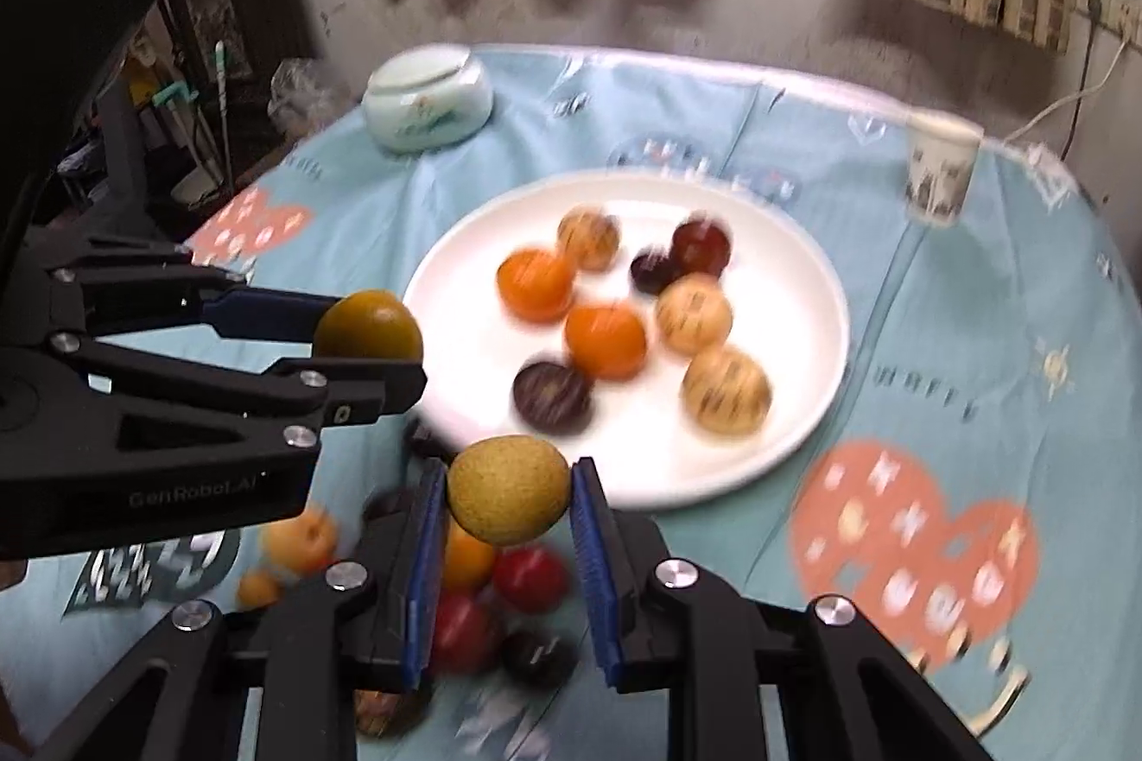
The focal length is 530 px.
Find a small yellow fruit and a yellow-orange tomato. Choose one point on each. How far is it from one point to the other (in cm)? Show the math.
Small yellow fruit: pixel (508, 487), depth ≈ 10.7 cm
Yellow-orange tomato: pixel (604, 335), depth ≈ 26.3 cm
Offset across the image ≈ 5.7 cm
Depth offset = 26.3 − 10.7 = 15.6 cm
Total distance = √(offset across the image² + depth offset²) = √(5.7² + 15.6²) = 16.6 cm
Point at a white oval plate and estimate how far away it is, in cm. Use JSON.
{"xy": [656, 460], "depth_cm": 24.6}
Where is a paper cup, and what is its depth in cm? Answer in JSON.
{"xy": [944, 144], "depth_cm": 28.0}
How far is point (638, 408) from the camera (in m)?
0.270
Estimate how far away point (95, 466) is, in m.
0.062
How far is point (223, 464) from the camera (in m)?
0.081
